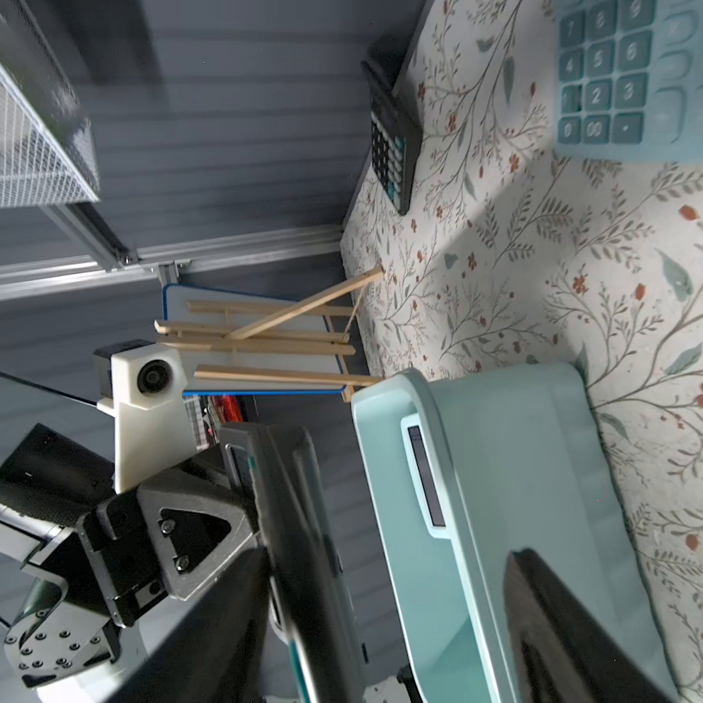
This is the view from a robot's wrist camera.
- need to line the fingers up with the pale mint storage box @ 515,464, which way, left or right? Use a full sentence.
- The pale mint storage box @ 515,464 is positioned to the gripper's right.
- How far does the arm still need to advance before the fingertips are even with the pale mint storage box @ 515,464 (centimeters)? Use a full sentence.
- In the gripper's forward direction, the gap from the tips to the pale mint storage box @ 515,464 measures 13.9 centimeters.
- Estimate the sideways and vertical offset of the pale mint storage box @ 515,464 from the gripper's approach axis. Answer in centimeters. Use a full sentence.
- The sideways and vertical offset from the gripper's axis to the pale mint storage box @ 515,464 is 8.1 centimeters to the right and 9.5 centimeters down.
